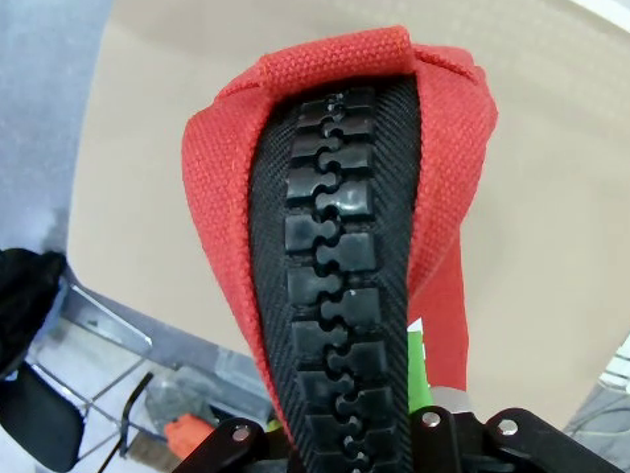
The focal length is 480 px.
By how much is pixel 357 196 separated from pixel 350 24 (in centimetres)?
34.7

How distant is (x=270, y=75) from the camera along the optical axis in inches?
3.22

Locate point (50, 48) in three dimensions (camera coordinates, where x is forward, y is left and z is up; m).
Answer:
(1.364, 0.905, 0.625)

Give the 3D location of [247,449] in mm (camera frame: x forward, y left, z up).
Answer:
(98, 16, -47)

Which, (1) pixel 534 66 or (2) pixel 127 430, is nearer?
(1) pixel 534 66

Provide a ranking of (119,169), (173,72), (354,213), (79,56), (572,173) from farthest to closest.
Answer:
1. (79,56)
2. (119,169)
3. (173,72)
4. (572,173)
5. (354,213)

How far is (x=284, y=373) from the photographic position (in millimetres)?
74

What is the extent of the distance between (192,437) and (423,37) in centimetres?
149.5

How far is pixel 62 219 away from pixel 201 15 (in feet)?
4.726

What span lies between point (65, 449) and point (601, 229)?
5.496 feet

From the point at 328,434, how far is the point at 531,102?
375mm

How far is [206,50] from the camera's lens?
395 millimetres

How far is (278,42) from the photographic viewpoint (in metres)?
0.384

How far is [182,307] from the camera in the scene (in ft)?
1.602

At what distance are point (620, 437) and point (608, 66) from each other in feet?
5.681

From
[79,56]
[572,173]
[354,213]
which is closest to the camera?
[354,213]

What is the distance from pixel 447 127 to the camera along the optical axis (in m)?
0.077

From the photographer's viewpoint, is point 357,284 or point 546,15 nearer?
point 357,284

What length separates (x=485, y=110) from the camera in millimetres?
90

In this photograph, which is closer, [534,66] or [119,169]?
[534,66]

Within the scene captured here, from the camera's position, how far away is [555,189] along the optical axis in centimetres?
38.8

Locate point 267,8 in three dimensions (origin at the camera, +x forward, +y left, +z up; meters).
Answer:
(0.375, 0.043, 0.193)

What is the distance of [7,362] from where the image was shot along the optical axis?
4.178 ft
